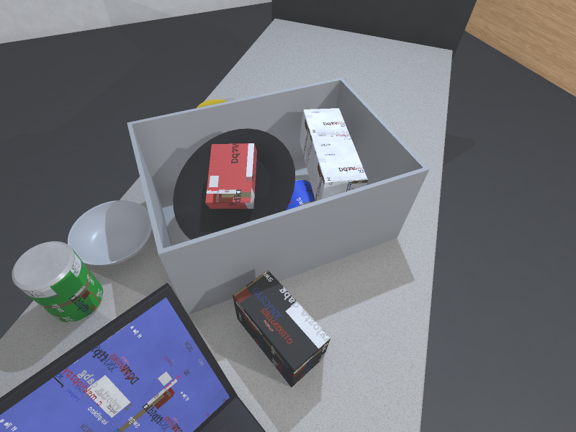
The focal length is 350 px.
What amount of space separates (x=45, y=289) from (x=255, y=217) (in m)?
0.286

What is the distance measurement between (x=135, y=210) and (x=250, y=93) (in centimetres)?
45.2

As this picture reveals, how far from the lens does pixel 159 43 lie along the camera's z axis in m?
2.403

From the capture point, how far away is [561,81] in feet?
7.208

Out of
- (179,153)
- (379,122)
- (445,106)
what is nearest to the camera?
(379,122)

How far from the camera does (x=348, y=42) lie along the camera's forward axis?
3.610 ft

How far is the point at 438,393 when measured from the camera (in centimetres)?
108.3

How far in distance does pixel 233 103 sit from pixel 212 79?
1718 mm

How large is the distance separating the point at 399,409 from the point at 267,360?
18.5cm

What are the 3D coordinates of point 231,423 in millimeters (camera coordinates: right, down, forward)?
(-70, 257, 437)

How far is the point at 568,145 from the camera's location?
1859 mm

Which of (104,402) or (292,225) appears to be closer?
(104,402)

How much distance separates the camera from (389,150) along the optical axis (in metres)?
0.569

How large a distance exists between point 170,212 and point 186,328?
0.323 metres

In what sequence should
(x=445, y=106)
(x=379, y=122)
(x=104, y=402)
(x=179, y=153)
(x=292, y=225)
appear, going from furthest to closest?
(x=445, y=106), (x=179, y=153), (x=379, y=122), (x=292, y=225), (x=104, y=402)

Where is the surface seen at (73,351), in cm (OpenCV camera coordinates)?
(-18.8, 11.8, 31.0)

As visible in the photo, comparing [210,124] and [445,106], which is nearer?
[210,124]

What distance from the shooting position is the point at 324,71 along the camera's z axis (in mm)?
988

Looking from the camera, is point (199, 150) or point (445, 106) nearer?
point (199, 150)

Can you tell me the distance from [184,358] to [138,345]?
5.9 centimetres

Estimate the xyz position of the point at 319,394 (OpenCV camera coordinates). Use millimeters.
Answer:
(42, 238, 472)

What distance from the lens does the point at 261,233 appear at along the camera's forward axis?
454 mm

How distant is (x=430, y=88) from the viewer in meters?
0.950
